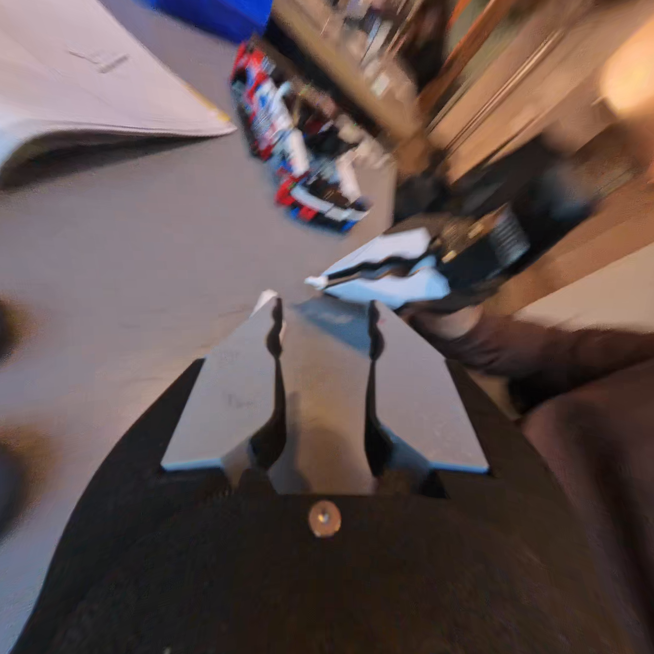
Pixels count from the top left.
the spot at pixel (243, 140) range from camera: 0.328 meters
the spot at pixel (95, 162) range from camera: 0.196 meters
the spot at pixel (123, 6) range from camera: 0.325 meters
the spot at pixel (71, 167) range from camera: 0.183 meters
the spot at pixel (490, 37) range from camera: 4.572 meters
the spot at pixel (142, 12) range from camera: 0.345 meters
